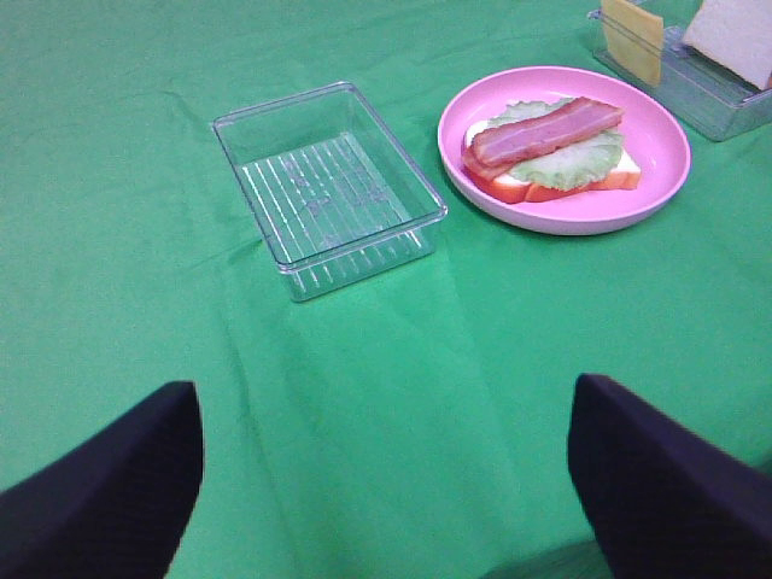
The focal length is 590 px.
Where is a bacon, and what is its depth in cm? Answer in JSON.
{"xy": [499, 147], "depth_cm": 50.3}
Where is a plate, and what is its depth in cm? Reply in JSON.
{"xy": [655, 139], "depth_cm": 53.6}
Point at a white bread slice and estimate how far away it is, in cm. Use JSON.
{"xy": [504, 187], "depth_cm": 49.3}
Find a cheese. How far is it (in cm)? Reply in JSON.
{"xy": [639, 57], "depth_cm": 59.7}
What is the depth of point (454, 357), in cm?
41.1
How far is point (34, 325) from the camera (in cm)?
43.6
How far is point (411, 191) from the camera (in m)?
0.480
